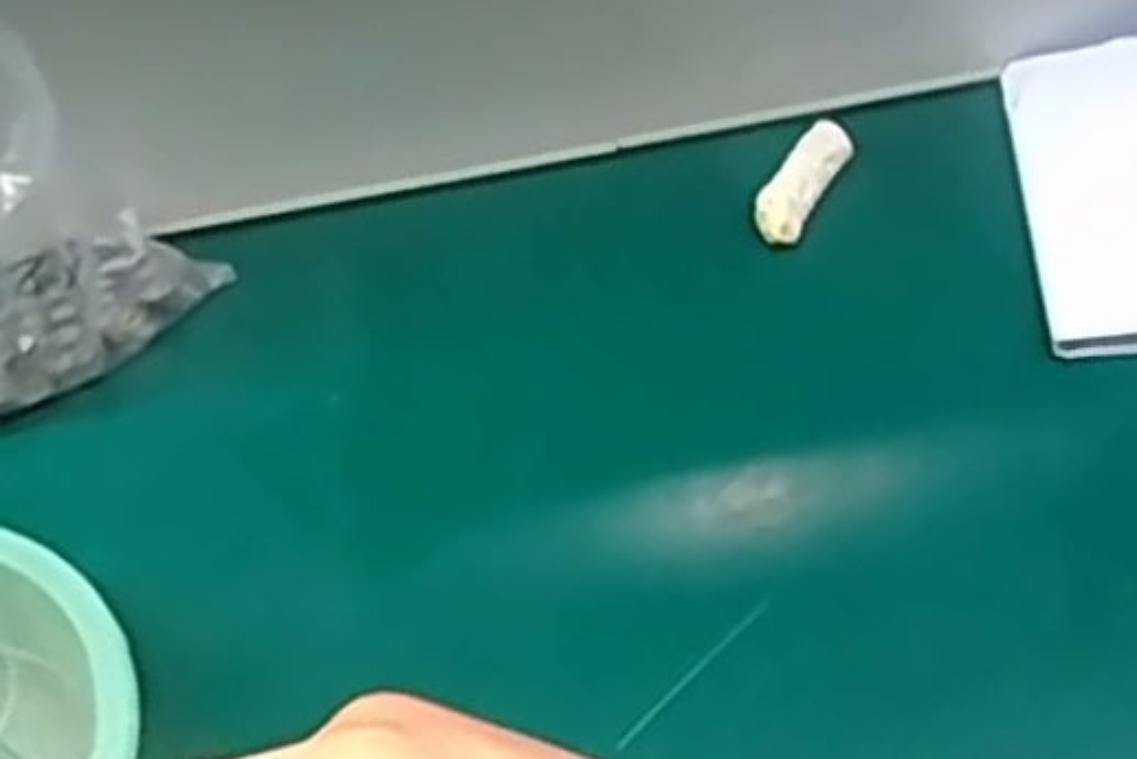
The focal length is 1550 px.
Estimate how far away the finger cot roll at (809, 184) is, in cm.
61.8
